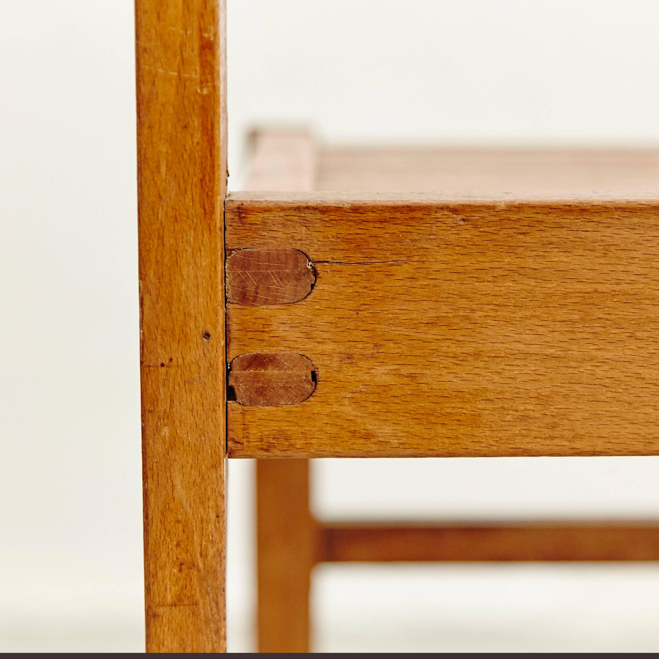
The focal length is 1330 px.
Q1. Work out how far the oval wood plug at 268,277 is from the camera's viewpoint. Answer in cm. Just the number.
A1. 39

